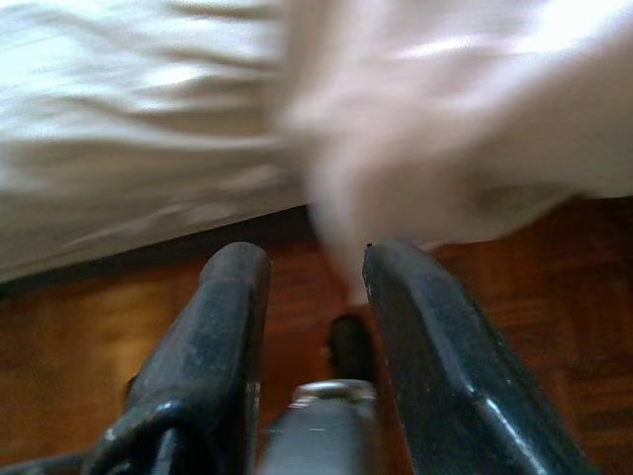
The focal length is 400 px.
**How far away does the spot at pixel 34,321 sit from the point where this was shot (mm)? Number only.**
864

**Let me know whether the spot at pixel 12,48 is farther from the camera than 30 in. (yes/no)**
no

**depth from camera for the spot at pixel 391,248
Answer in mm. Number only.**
93

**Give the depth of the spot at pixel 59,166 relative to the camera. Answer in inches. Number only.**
12.8

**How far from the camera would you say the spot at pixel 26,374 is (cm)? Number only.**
86.1

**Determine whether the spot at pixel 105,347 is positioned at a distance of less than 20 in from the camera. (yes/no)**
no

